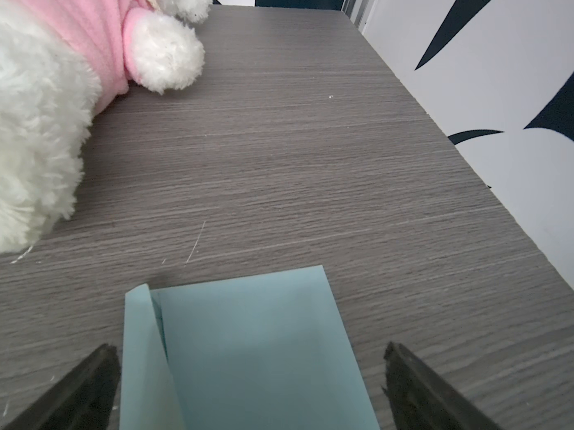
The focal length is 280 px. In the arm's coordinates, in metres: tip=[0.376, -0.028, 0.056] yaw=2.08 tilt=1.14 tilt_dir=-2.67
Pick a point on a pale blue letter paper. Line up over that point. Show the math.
Pale blue letter paper: pixel (261, 377)
Going straight down, the gripper lands at: (250, 376)
Offset right in the picture: about 0.005 m
Offset up in the picture: about 0.001 m
Picture right, in the arm's axes = (cos(yaw), sin(yaw)) = (cos(2.08), sin(2.08)) = (-0.487, 0.873)
Picture up, in the arm's axes = (-sin(yaw), cos(yaw)) = (-0.873, -0.487)
Move = offset right * picture right + offset up * picture up = 0.005 * (-0.487, 0.873) + 0.001 * (-0.873, -0.487) = (-0.003, 0.004) m
New position = tip + move = (0.376, -0.028) + (-0.003, 0.004) = (0.373, -0.024) m
Length of the move = sqrt((-0.003)^2 + 0.004^2) = 0.005 m
Already lined up (within 0.02 m)? 0.005 < 0.02, so yes
